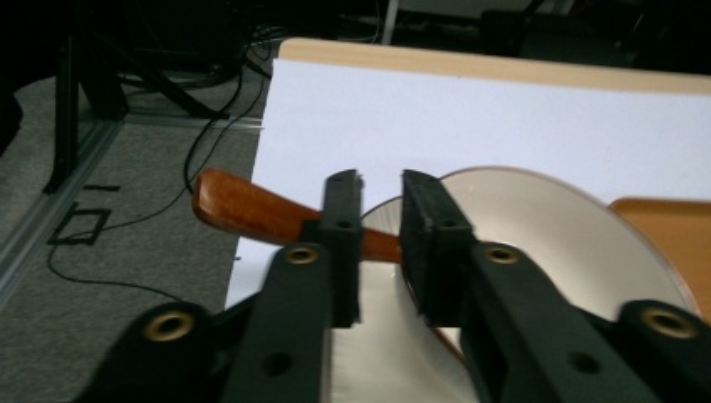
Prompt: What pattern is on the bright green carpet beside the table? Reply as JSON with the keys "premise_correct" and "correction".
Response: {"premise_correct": false, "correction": "The carpet beside the table is grey, not bright green."}

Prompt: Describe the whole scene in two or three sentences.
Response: A black two-fingered gripper reaches over a table with a white covering, with a brown wooden handle at its fingertips. Pale, dark-rimmed dishware sits beneath and beside the gripper, and part of an orange-brown object shows at the right. To the left of the table, black cables run across a grey carpeted floor.

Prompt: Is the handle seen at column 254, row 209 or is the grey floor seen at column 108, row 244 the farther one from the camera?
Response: The grey floor.

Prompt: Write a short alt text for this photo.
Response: A black robotic gripper at a brown wooden handle above pale dishware on a white-covered table.

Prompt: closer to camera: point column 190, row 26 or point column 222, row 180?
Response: Point column 222, row 180.

